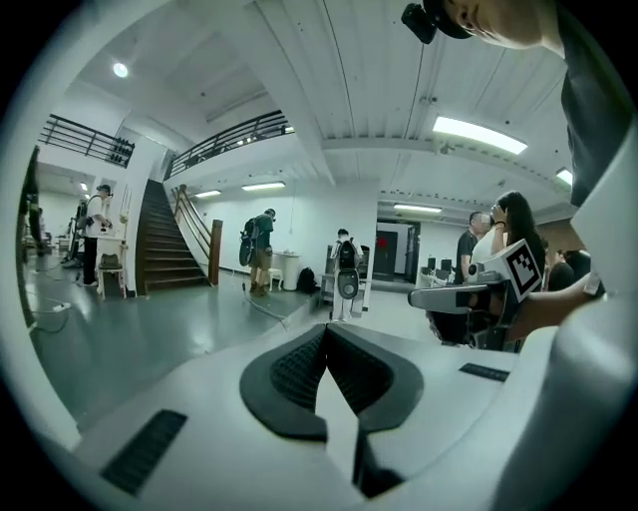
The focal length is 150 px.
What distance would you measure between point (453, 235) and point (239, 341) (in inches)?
221.39

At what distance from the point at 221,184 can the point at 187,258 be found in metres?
2.363

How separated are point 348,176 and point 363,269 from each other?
2.047 metres

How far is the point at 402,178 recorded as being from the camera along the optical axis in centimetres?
277.8

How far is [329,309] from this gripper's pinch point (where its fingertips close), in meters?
2.978

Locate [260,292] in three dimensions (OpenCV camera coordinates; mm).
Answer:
(-1052, 721, 2519)

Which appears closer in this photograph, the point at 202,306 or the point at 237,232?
the point at 202,306

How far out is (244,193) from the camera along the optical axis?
12.186 ft

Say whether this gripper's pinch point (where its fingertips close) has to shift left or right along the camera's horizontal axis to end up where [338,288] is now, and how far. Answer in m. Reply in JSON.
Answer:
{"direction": "right", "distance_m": 0.274}

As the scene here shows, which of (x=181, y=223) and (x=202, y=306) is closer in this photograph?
(x=202, y=306)

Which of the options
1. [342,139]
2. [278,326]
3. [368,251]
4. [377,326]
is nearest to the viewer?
[278,326]

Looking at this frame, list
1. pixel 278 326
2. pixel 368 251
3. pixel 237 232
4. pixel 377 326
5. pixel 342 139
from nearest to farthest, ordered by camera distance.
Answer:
pixel 278 326 < pixel 342 139 < pixel 377 326 < pixel 368 251 < pixel 237 232

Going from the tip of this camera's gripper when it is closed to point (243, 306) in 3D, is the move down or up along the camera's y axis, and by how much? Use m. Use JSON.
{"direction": "down", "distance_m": 0.713}

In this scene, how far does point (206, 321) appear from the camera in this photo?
1.360m

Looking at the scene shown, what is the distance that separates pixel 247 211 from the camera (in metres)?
3.663

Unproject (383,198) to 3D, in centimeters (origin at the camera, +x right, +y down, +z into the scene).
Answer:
(163.0, -140.0, 360.7)

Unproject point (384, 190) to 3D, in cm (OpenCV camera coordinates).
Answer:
(162.1, -157.3, 349.0)

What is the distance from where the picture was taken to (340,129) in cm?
175.0

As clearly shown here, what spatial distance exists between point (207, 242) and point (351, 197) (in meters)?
3.174

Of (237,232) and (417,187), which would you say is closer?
(417,187)

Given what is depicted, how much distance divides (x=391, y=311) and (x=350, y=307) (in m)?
1.107

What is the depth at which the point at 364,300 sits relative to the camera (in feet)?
9.383

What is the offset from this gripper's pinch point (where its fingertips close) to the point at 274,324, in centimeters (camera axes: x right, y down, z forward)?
(-52.3, 77.1, 146.5)

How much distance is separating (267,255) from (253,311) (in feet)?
3.346

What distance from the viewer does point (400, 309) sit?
9.800 feet

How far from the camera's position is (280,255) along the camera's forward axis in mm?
3134

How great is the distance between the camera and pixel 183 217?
9.683ft
